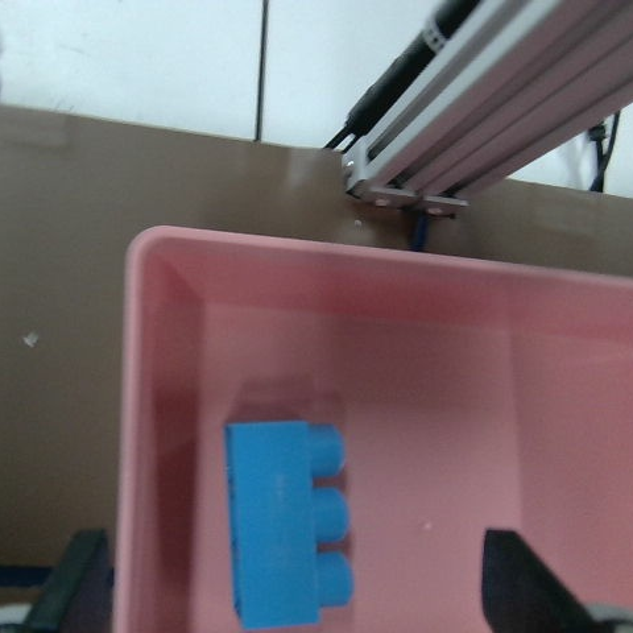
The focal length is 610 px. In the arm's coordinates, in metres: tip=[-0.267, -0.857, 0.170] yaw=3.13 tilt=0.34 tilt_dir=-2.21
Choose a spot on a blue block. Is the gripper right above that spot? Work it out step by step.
Blue block: pixel (282, 517)
Where the gripper would land: (216, 480)
Error right in the image ≈ 0.027 m
Error up in the image ≈ -0.016 m
Image right, in the arm's axes = (cos(yaw), sin(yaw)) = (cos(3.13), sin(3.13)) = (-1.000, 0.012)
Image up, in the arm's axes = (-sin(yaw), cos(yaw)) = (-0.012, -1.000)
Move = error right * image right + error up * image up = 0.027 * (-1.000, 0.012) + (-0.016) * (-0.012, -1.000) = (-0.027, 0.016) m
New position = tip + move = (-0.267, -0.857) + (-0.027, 0.016) = (-0.294, -0.841) m
Length of the move = sqrt((-0.027)^2 + 0.016^2) = 0.031 m
Lined up (within 0.02 m)? 0.031 >= 0.02, so no
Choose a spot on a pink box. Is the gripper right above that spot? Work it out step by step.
Pink box: pixel (496, 394)
Where the gripper would land: (216, 480)
Error right in the image ≈ 0.164 m
Error up in the image ≈ 0.042 m
Image right, in the arm's axes = (cos(yaw), sin(yaw)) = (cos(3.13), sin(3.13)) = (-1.000, 0.012)
Image up, in the arm's axes = (-sin(yaw), cos(yaw)) = (-0.012, -1.000)
Move = error right * image right + error up * image up = 0.164 * (-1.000, 0.012) + 0.042 * (-0.012, -1.000) = (-0.165, -0.040) m
New position = tip + move = (-0.267, -0.857) + (-0.165, -0.040) = (-0.432, -0.897) m
Length of the move = sqrt((-0.165)^2 + (-0.040)^2) = 0.170 m
Lined up (within 0.02 m)? 0.170 >= 0.02, so no
